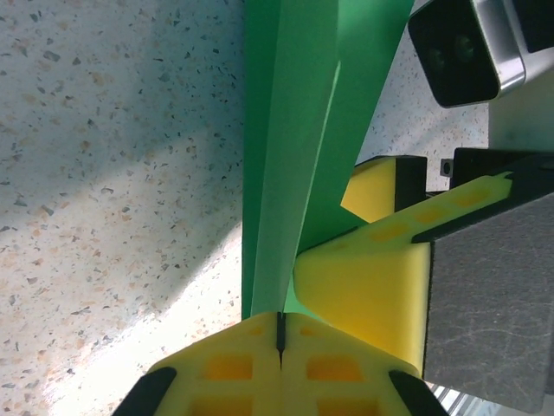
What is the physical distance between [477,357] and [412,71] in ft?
0.65

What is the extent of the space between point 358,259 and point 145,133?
10.4cm

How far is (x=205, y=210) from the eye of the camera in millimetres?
161

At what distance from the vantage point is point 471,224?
7.5cm

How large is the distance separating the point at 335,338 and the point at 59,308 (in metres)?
0.12

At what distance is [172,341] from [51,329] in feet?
0.17

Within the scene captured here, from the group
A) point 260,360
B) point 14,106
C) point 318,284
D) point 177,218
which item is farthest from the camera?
point 177,218

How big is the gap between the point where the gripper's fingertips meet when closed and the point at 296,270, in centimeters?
1.9

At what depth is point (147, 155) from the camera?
0.14 m

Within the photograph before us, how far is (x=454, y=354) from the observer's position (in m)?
0.08

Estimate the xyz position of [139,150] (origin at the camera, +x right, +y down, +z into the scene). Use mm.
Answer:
(-58, -24, 141)

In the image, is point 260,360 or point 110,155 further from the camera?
point 110,155

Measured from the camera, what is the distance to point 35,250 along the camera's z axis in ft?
0.41

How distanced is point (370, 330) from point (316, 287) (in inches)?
0.74

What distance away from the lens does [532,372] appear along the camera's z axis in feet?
0.27

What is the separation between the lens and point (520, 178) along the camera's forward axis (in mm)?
86

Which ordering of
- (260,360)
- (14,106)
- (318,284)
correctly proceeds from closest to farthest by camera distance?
(260,360), (318,284), (14,106)

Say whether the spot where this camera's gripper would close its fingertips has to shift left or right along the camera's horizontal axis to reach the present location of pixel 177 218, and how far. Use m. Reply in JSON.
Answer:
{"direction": "left", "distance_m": 0.047}

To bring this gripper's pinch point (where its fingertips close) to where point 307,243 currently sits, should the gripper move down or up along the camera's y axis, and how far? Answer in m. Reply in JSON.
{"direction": "up", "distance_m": 0.023}

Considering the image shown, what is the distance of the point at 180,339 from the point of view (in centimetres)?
16.4

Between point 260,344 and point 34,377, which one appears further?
point 34,377

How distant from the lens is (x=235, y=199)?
169 millimetres

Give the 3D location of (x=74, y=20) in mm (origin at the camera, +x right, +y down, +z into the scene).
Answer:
(-74, -69, 122)

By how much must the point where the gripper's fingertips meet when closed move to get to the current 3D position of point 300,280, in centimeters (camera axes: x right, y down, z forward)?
(0.6, -1.2, 0.9)

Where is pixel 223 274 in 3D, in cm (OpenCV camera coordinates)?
(-2.7, 3.4, 17.1)

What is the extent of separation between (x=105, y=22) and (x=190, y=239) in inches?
3.73
